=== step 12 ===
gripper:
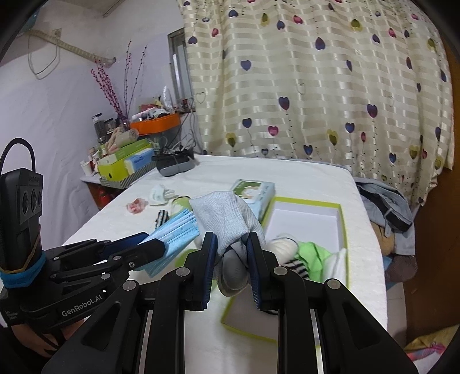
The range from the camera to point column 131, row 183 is 26.0 inches.
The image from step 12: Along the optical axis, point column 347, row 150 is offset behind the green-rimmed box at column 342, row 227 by 14.5 inches.
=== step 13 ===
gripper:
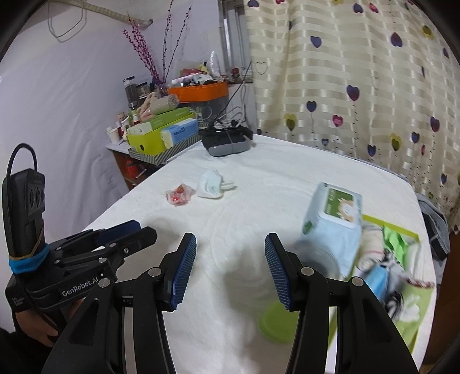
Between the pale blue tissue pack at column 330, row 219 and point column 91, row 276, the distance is 10.5 inches.
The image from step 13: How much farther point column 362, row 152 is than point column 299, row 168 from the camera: 4.5 inches.
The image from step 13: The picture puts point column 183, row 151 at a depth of 24.6 inches.
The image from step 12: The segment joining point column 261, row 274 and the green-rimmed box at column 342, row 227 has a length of 10.9 inches.
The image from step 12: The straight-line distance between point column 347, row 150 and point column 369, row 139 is 5.7 inches.
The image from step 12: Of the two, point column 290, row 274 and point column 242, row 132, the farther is point column 242, row 132.
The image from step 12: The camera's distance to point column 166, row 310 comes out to 2.1 inches.
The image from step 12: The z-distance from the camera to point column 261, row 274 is 3.1 inches.
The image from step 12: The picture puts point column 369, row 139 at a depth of 23.7 inches.
